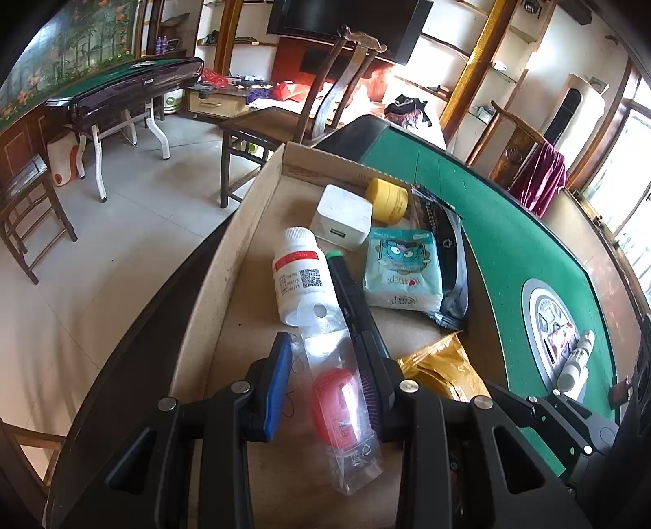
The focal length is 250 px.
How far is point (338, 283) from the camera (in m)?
0.16
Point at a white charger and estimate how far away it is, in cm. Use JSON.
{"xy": [342, 218], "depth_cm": 18.9}
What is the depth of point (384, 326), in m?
0.17
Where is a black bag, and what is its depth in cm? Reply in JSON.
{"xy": [448, 252], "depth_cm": 18.3}
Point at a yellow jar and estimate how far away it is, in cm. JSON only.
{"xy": [387, 197], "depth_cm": 21.3}
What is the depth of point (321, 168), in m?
0.23
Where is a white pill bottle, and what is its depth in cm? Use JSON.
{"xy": [299, 275], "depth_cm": 13.5}
